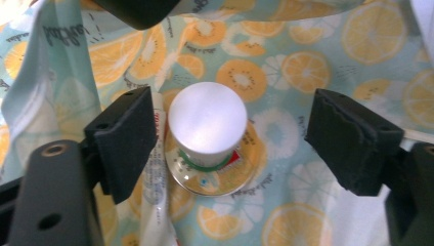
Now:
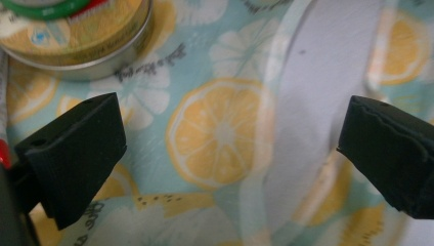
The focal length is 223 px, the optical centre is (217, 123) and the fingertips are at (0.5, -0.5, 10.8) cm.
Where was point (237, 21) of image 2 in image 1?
[304, 157]
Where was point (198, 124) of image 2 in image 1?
[281, 232]
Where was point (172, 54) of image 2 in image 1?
[264, 180]
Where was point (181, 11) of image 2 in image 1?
[270, 150]
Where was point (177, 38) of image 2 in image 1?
[267, 169]
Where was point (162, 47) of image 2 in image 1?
[259, 176]
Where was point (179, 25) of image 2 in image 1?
[268, 159]
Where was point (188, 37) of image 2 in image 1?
[274, 168]
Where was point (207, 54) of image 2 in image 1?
[286, 182]
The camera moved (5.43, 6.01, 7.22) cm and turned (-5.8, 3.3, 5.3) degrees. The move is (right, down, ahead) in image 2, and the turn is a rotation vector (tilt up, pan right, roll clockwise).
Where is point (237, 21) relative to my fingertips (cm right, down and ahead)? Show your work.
In image 1: (304, 157)
Lens distortion: small
With the camera's turn undone = (304, 157) rotated by (5.8, -3.3, -5.3) degrees = (291, 126)
Parallax in y = 126 - 21 = 105 px
Pixels from centre = 126 - 123 = 3 px
Depth = (focal length * move down - pixels from centre * move ahead) / parallax = (223 * 6.01 - 3 * 7.22) / 105 = (1340.23 - 21.66) / 105 = 1318.57 / 105 = 12.6 cm
Right of the camera = (x - centre x) * depth / focal length = (237 - 217) * 12.6 / 223 = 1.1 cm
Down from the camera = (y - centre y) * depth / focal length = (21 - 123) * 12.6 / 223 = -5.8 cm
Offset = (right, down, depth) - fingertips = (1.1, -5.8, 12.6) - (0.5, -0.5, 10.8) = (0.6, -5.3, 1.8) cm
Between the fingers? no
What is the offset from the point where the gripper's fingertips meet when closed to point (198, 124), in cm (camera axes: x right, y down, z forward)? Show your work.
In image 1: (281, 232)
Lens distortion: small
With the camera's turn undone = (281, 232) rotated by (5.8, -3.3, -5.3) degrees = (273, 199)
Parallax in x = 273 - 198 = 75 px
Pixels from centre = 273 - 217 = 56 px
Depth = (focal length * move right - pixels from centre * move ahead) / parallax = (223 * 5.43 - 56 * 7.22) / 75 = (1210.89 - 404.32) / 75 = 806.57 / 75 = 10.8 cm
Right of the camera = (x - centre x) * depth / focal length = (198 - 217) * 10.8 / 223 = -0.9 cm
Down from the camera = (y - centre y) * depth / focal length = (124 - 123) * 10.8 / 223 = 0.0 cm
Offset = (right, down, depth) - fingertips = (-0.9, 0.0, 10.8) - (0.5, -0.5, 10.8) = (-1.4, 0.5, 0.0) cm
Between the fingers? yes
